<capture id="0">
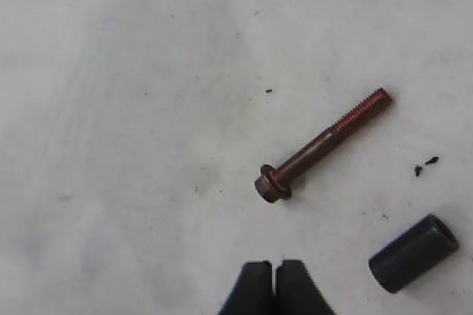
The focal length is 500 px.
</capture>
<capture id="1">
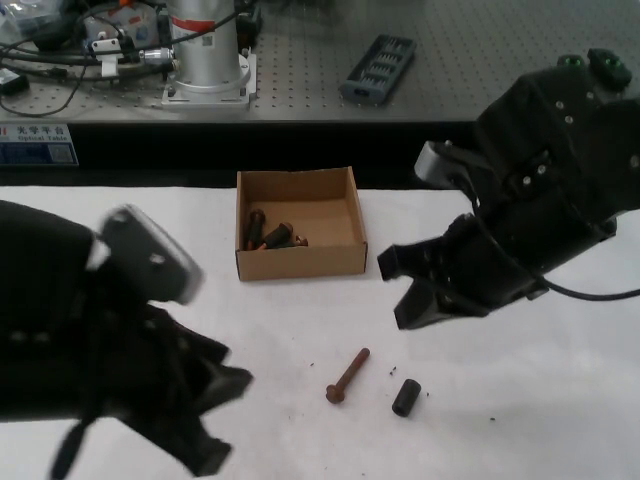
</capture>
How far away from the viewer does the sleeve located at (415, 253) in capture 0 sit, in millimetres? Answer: 197
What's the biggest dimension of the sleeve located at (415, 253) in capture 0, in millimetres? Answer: 35
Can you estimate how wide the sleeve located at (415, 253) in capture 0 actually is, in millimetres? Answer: 17
